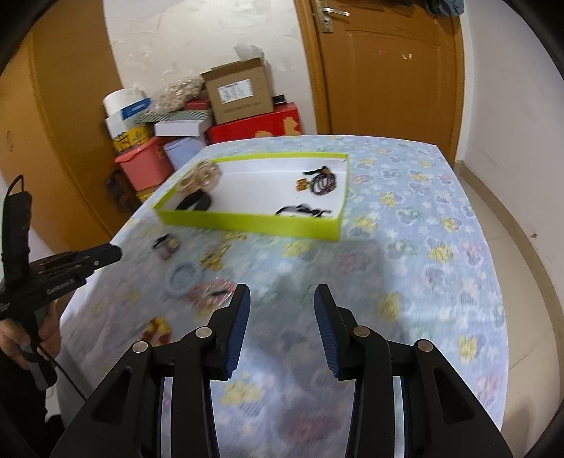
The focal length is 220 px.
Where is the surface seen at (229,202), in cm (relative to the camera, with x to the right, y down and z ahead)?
(-7.7, -5.1, 31.8)

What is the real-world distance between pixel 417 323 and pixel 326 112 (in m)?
1.016

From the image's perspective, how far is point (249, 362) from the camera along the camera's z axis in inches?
6.12

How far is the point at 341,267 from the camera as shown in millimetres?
205

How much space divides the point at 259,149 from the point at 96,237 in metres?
0.803

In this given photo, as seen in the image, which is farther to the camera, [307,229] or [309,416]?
[307,229]

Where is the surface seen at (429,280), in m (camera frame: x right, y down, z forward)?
(0.144, 0.042, 0.171)

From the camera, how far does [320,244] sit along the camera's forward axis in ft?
0.755

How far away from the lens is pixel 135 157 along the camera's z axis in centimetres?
73.2

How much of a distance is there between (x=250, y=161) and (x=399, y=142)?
31.1 centimetres

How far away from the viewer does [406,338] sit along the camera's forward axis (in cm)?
14.1

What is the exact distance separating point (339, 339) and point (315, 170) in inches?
11.45

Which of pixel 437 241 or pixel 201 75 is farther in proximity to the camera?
pixel 201 75

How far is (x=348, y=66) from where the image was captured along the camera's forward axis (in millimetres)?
710

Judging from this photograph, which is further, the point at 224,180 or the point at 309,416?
the point at 224,180

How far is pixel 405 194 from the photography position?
0.263 meters

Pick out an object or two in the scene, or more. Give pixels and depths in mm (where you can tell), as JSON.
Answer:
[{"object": "lime-green tray", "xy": [247, 222], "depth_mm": 249}, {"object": "dark bead bracelet", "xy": [322, 181]}, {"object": "blue ring", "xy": [184, 277]}]

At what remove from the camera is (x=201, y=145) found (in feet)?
2.660
